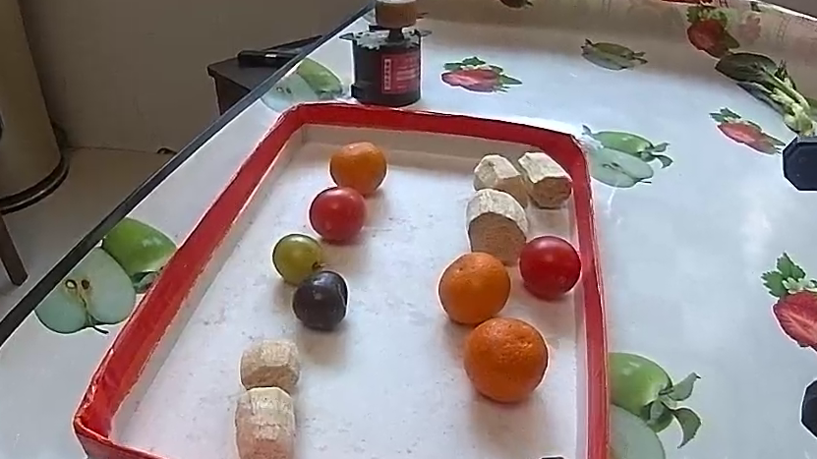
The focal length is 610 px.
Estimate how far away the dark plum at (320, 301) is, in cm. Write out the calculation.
Actual size ≈ 2.8 cm
Edges: (320, 271), (320, 331)
Size in pixels = 331 - 271 = 60 px
Distance = focal length × actual size / size in pixels = 610 × 2.8 / 60 = 28.5 cm
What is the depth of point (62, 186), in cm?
196.8
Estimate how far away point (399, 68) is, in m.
0.465
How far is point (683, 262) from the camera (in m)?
0.318
